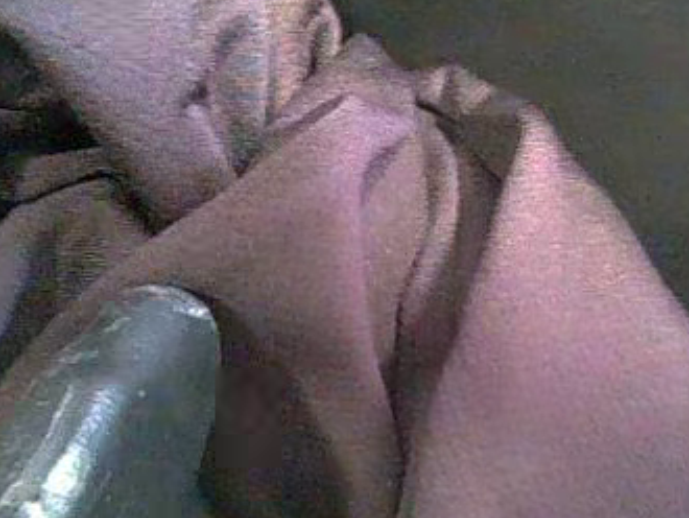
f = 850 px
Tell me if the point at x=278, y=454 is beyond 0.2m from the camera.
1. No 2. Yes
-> 1. No
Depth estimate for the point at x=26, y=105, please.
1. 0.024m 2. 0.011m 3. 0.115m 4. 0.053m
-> 3. 0.115m
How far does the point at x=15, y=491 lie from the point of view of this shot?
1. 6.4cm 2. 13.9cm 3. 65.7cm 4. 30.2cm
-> 1. 6.4cm
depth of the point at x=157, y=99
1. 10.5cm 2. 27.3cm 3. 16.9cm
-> 1. 10.5cm
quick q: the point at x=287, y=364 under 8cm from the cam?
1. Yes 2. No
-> 2. No
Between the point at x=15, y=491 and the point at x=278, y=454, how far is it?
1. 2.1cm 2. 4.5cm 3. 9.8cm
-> 2. 4.5cm
